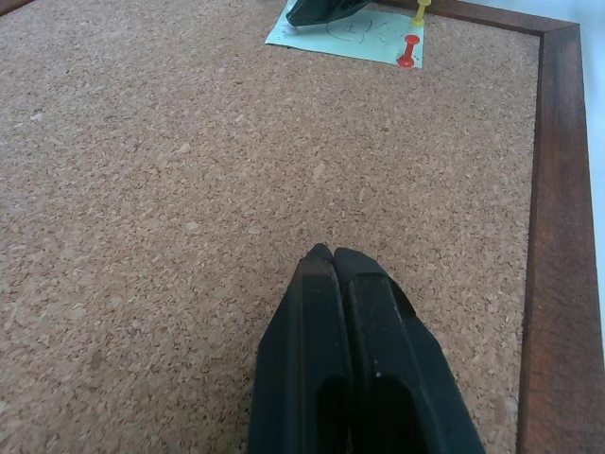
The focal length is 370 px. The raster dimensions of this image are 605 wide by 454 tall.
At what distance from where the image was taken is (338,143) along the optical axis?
0.448 feet

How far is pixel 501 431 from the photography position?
82mm

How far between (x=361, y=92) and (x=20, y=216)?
5.18 inches

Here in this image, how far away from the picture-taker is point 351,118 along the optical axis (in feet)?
0.48

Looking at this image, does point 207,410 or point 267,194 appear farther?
point 267,194

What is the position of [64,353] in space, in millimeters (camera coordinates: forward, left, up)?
(88, 57, -30)

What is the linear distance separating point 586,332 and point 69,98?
0.630ft

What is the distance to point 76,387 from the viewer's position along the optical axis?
8.4 cm

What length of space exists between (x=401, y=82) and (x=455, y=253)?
8.9cm

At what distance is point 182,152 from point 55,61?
0.09 m

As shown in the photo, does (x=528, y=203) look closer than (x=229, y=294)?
No

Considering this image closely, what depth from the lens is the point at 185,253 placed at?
4.18 inches

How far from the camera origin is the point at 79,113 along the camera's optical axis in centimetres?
14.2

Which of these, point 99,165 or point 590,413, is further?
point 99,165

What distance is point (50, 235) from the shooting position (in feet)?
0.35

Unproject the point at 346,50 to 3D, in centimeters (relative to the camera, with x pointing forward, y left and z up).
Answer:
(17.7, -2.1, 8.5)

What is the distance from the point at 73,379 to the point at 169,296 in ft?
0.09

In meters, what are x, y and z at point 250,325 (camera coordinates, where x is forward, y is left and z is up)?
(0.094, 0.013, -0.025)

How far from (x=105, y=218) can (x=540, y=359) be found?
0.412ft

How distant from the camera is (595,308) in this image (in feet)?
0.32

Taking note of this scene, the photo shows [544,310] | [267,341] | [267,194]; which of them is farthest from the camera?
[267,194]

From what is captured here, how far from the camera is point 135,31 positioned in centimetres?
18.1

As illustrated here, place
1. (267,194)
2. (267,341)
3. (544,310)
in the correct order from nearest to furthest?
(267,341) < (544,310) < (267,194)
